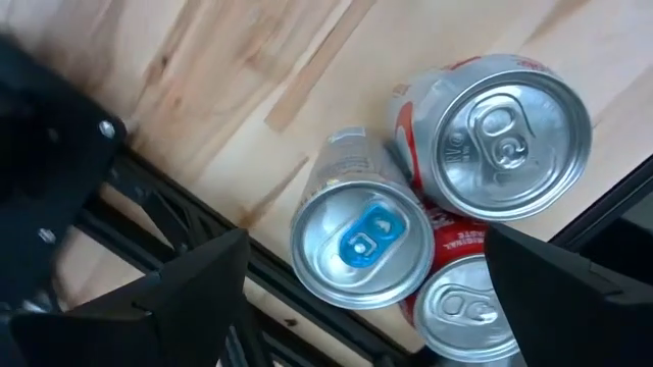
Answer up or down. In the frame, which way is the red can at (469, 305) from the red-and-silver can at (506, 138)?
down
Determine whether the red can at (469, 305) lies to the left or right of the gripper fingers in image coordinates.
right
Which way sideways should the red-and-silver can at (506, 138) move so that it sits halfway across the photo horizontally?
left
